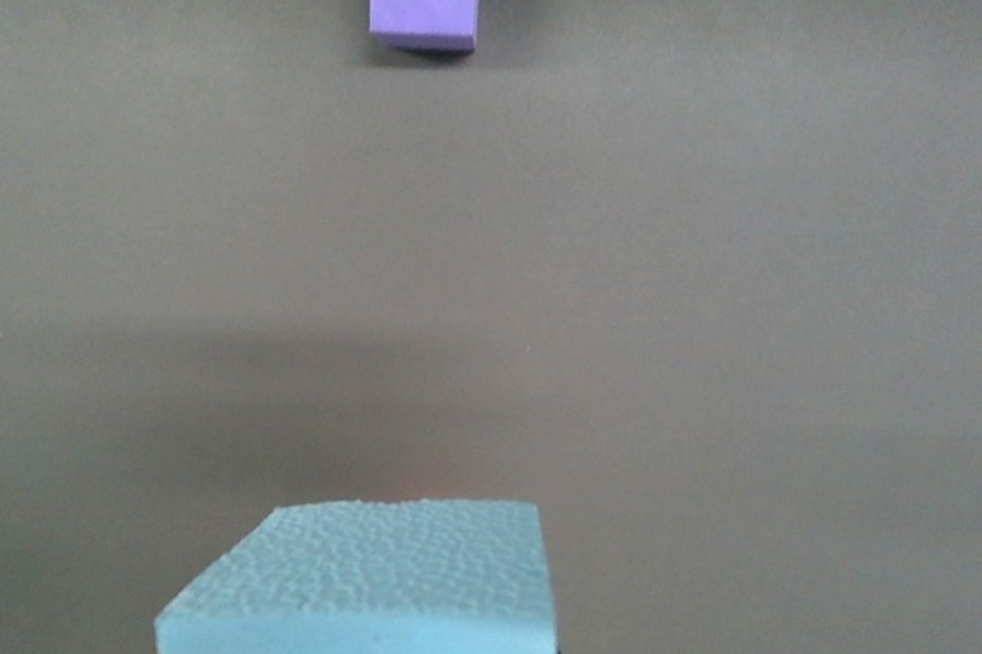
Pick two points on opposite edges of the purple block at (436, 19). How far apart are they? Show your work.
Physical size ≈ 6.1 cm
Opposite edges: (370, 19), (476, 19)
Apparent size = 476 - 370 = 106 px
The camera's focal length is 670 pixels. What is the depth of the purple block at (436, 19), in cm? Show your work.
Depth = focal length × physical size / apparent size = 670 × 6.1 / 106 = 38.6 cm
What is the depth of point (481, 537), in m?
0.121
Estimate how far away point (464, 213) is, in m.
0.477
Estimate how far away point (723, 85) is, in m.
0.434
